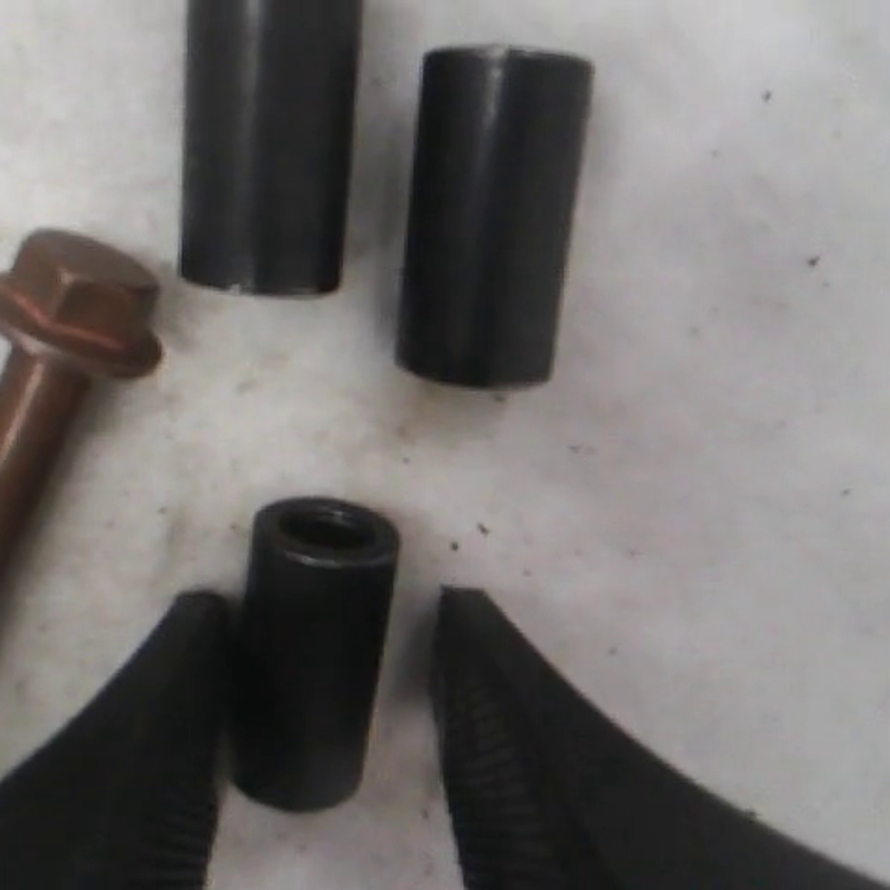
Q1. Depth estimate for the desk at (722, 557), please.
A1. 4.8 inches

Q2. How far should the jaws open to grab the black sleeve at (316, 677)?
A2. 0.7 inches

Q3. How much length does the black sleeve at (316, 677) have?
A3. 1.5 inches

Q4. I want to know how far the loose bolt at (19, 501) is from the desk at (722, 557).
A4. 3.6 inches

